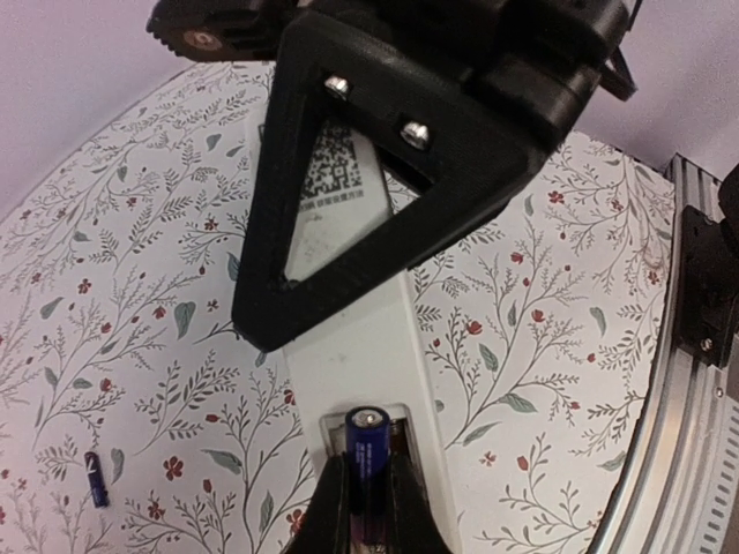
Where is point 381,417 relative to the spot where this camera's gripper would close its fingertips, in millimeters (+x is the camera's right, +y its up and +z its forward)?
(3, 19, -5)

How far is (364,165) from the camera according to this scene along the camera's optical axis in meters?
0.097

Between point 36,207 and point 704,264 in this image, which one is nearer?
point 704,264

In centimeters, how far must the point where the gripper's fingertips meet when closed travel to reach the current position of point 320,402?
2.3

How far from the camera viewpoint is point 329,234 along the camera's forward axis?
0.097 m

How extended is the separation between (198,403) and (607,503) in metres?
0.308

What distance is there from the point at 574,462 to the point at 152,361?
1.074 ft

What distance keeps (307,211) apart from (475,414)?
21.6 centimetres

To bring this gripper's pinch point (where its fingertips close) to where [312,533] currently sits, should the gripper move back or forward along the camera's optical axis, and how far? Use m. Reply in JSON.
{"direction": "back", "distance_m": 0.033}

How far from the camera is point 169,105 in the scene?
47.1 centimetres

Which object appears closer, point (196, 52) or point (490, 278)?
point (196, 52)

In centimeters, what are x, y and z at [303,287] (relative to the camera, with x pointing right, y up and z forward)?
(-1.5, -0.4, 9.2)

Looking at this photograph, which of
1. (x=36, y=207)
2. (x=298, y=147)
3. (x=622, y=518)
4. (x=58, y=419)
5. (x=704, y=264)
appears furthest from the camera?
(x=36, y=207)

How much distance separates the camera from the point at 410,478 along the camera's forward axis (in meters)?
0.079

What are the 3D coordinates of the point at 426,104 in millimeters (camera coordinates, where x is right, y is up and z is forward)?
(12, 34, 74)

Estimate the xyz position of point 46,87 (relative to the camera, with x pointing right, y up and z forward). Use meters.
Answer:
(-0.428, 0.247, 0.367)

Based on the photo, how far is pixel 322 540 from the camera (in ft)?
0.191

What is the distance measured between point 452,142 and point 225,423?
9.90 inches

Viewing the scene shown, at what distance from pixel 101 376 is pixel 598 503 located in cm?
39.6

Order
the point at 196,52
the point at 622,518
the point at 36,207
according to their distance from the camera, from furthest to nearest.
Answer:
1. the point at 36,207
2. the point at 622,518
3. the point at 196,52

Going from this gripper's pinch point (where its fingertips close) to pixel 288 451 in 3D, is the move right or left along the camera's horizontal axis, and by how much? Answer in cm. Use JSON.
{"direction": "left", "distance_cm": 5.3}

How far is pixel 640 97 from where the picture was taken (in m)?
0.395

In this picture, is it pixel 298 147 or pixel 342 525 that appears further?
pixel 298 147

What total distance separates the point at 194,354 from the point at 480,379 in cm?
21.6

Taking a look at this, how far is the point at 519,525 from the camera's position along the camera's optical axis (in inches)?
8.34

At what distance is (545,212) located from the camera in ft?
1.168

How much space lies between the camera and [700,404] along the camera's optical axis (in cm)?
24.4
